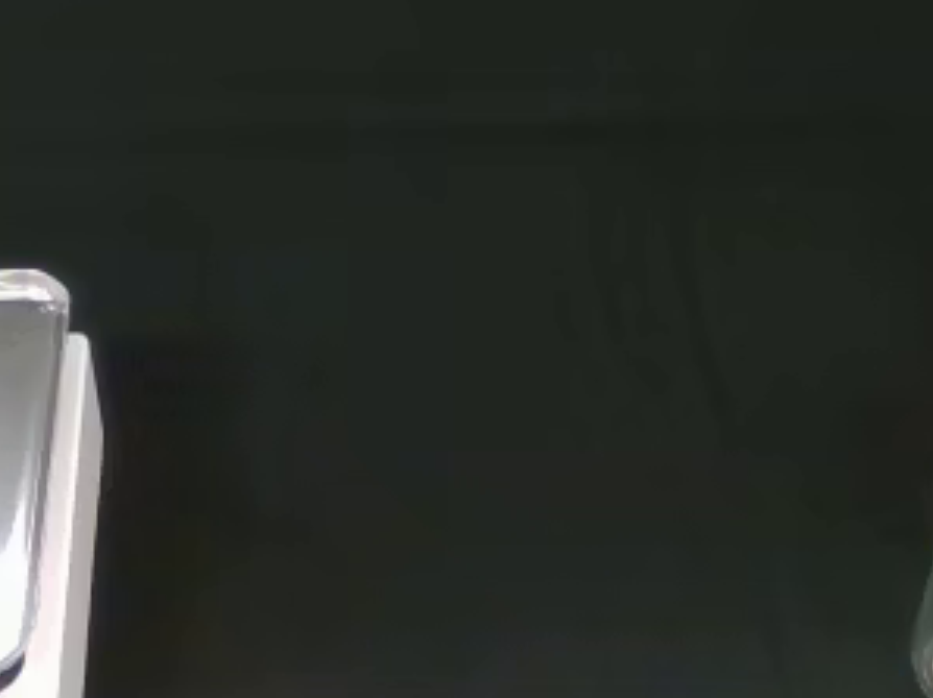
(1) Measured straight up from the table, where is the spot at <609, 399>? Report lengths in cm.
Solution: Its height is 0.0 cm.
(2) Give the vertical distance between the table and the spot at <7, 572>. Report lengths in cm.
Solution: Its height is 7.4 cm.
